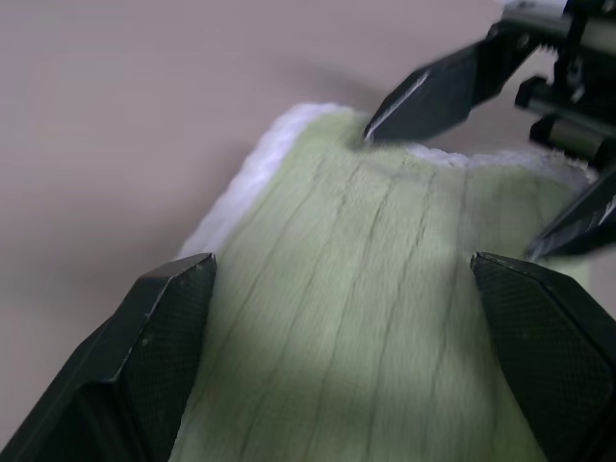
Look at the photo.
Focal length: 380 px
Is point (286,197) at a shallower depth than the towel at (385,319)? True or false?
false
Would point (422,89) be more than 54 mm from the camera in this shot? True or false?
true
What's the range from the camera to point (378,445) (millimeters)? Just the number.
75
What's the camera depth reading for point (467,286) (millimeters)? Just the number.
102
What's the 3D distance point (422,89) to the towel at (385,319) (millimeters)? Just the number.
77
